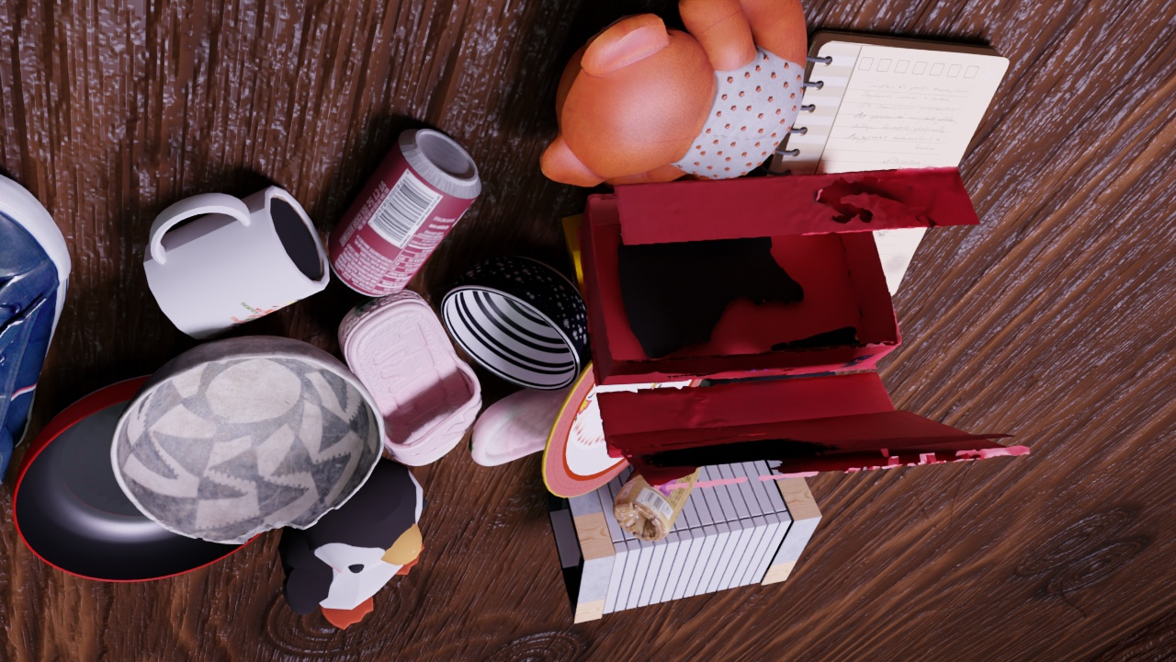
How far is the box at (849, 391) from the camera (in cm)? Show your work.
Edges: (604, 443), (1024, 446)
Real size ≈ 27.2 cm
Size in the image = √((1024 − 604)² + (446 − 443)²) = 420 px
Focal length ≈ 840 px
Depth = focal length × real size / size in the image = 840 × 27.2 / 420 = 54.4 cm
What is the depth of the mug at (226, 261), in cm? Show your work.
Edges: (150, 288), (312, 223)
Real size ≈ 11.5 cm
Size in the image = √((312 − 150)² + (288 − 223)²) = 175 px
Depth = focal length × real size / size in the image = 840 × 11.5 / 175 = 55.2 cm
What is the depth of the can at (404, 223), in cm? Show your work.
Edges: (455, 141), (351, 289)
Real size ≈ 12.4 cm
Size in the image = √((455 − 351)² + (289 − 141)²) = 181 px
Depth = focal length × real size / size in the image = 840 × 12.4 / 181 = 57.5 cm
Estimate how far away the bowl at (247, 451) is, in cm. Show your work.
Edges: (112, 440), (383, 440)
Real size ≈ 19.9 cm
Size in the image = 383 − 112 = 271 px
Depth = focal length × real size / size in the image = 840 × 19.9 / 271 = 61.7 cm
